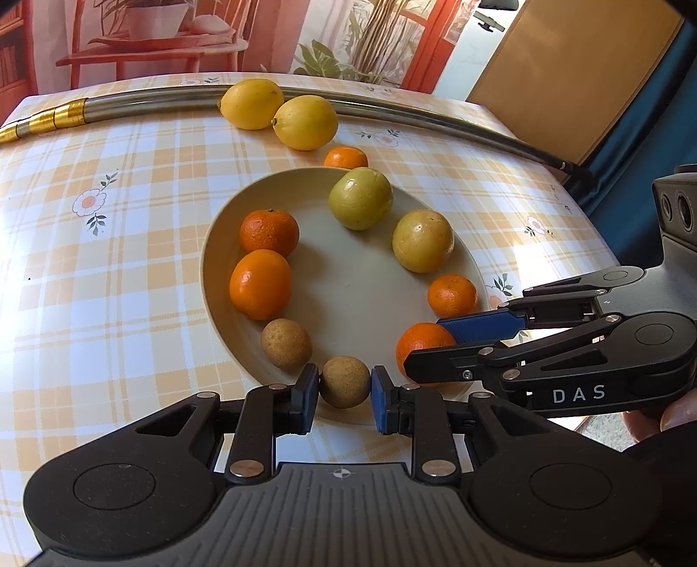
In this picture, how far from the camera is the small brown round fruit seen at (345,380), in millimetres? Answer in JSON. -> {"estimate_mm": 138}
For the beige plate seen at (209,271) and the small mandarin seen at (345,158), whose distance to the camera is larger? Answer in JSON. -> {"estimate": "small mandarin"}
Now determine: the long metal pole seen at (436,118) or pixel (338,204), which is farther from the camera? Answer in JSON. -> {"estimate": "long metal pole seen at (436,118)"}
